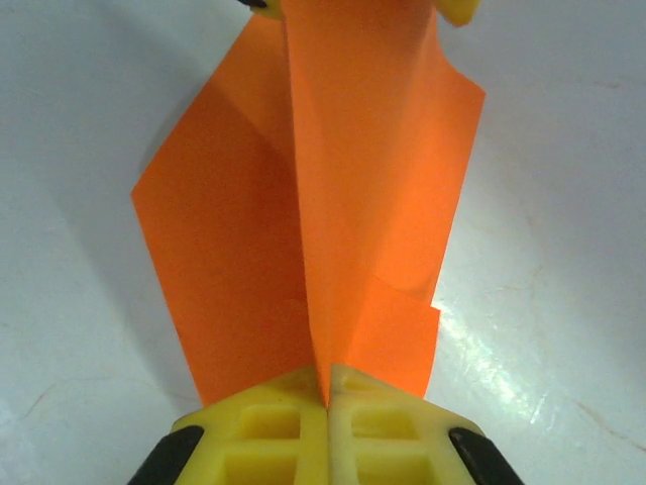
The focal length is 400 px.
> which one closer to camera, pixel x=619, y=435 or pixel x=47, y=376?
pixel x=47, y=376
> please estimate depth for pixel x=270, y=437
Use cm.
7.3 centimetres
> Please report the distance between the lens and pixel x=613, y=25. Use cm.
20.2 centimetres
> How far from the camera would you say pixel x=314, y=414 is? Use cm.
6.8 centimetres
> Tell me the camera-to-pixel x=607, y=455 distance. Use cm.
12.0 centimetres
